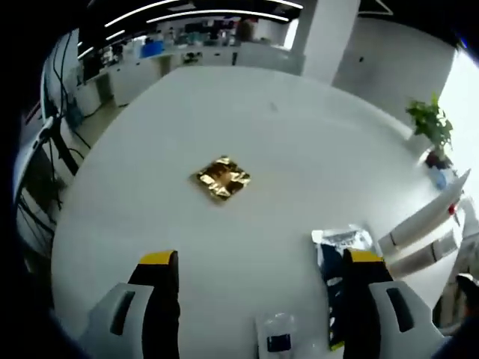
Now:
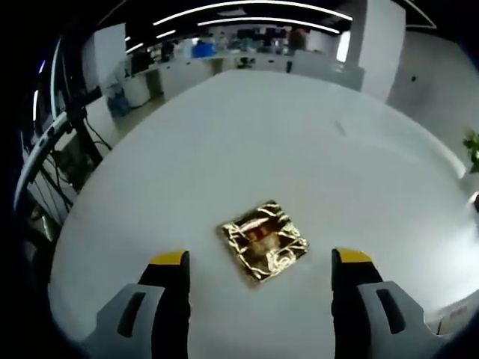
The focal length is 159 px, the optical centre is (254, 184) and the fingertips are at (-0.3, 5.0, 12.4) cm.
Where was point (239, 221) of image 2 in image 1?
[204, 170]
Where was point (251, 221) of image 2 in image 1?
[213, 168]
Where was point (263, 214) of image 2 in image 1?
[219, 163]
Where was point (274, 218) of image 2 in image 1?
[227, 165]
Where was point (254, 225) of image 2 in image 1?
[215, 169]
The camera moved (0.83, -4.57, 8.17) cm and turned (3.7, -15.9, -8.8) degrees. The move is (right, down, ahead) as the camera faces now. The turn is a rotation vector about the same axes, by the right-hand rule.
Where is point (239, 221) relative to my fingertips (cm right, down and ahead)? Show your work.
Match in image 1: (204, 170)
Lens distortion: small
Corrected for the turn = (204, 170) rotated by (-3.7, 15.9, 8.8) degrees = (251, 177)
Disparity in y = 177 - 221 = -44 px
Pixels from centre = 177 - 184 = -7 px
Depth = (focal length · move down - pixels from centre · move ahead) / disparity = (159 · (-4.57) - (-7) · 8.17) / (-44) = (-726.63 - (-57.19)) / (-44) = -669.44 / (-44) = 15.2 cm
Right of the camera ≈ -1.5 cm
Down from the camera ≈ 3.7 cm
Offset = (right, down, depth) - fingertips = (-1.5, 3.7, 15.2) - (-0.3, 5.0, 12.4) = (-1.2, -1.3, 2.8) cm
Would closing now pinch that exact spot? no
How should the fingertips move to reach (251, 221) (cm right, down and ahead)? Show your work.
Match in image 1: (213, 168)
Lens distortion: small
Corrected for the turn = (213, 168) rotated by (-3.7, 15.9, 8.8) degrees = (260, 176)
Disparity in y = 176 - 221 = -45 px
Pixels from centre = 176 - 184 = -8 px
Depth = (focal length · move down - pixels from centre · move ahead) / disparity = (159 · (-4.57) - (-8) · 8.17) / (-45) = (-726.63 - (-65.36)) / (-45) = -661.27 / (-45) = 14.7 cm
Right of the camera = (x - centre x) · depth / focal length = (251 - 254) · 14.7 / 159 = -0.3 cm
Down from the camera = (y - centre y) · depth / focal length = (221 - 184) · 14.7 / 159 = 3.4 cm
Offset = (right, down, depth) - fingertips = (-0.3, 3.4, 14.7) - (-0.3, 5.0, 12.4) = (0.0, -1.6, 2.3) cm
Would closing now pinch that exact spot? no
